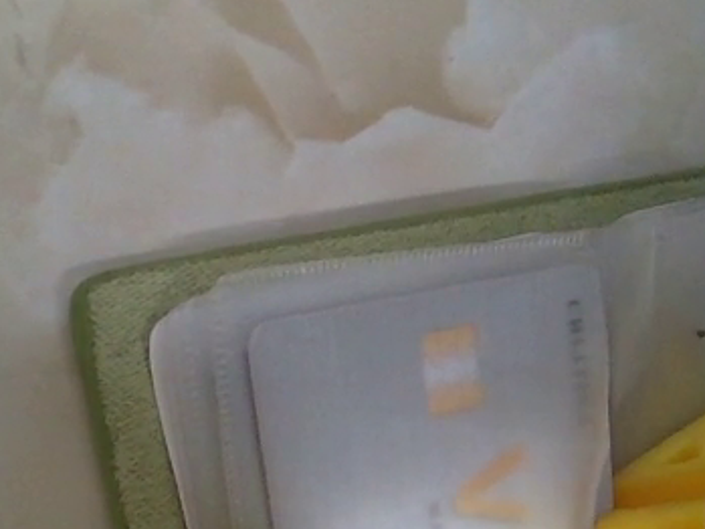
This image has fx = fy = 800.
The credit card at pixel (421, 457) sits 4.1 inches from the camera.
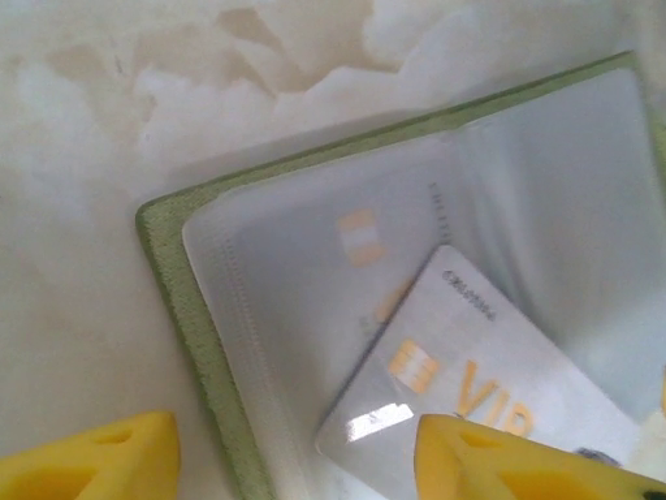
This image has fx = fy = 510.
The surface at (256, 106) sits 4.4 inches from the camera.
